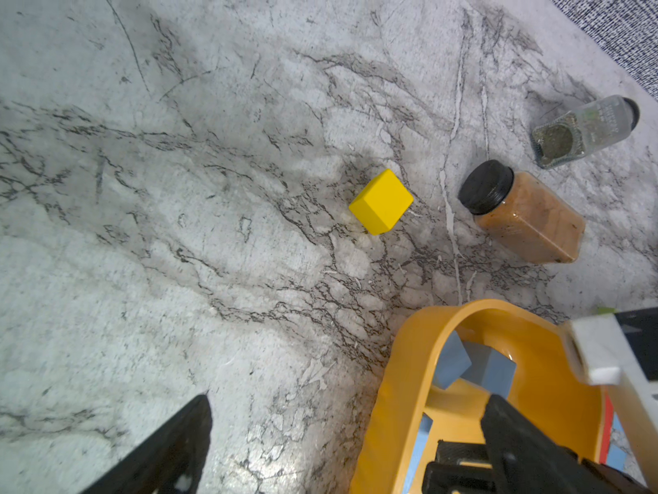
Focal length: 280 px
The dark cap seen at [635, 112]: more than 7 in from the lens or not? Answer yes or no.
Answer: yes
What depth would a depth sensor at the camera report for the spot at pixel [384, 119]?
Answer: It's 8.9 in away.
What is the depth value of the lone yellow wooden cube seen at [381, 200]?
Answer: The lone yellow wooden cube seen at [381, 200] sits about 7.4 in away.
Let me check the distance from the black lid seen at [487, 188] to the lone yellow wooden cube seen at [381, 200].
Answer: Best guess: 3.6 in.
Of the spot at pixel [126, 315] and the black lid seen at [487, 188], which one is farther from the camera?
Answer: The black lid seen at [487, 188] is the more distant one.
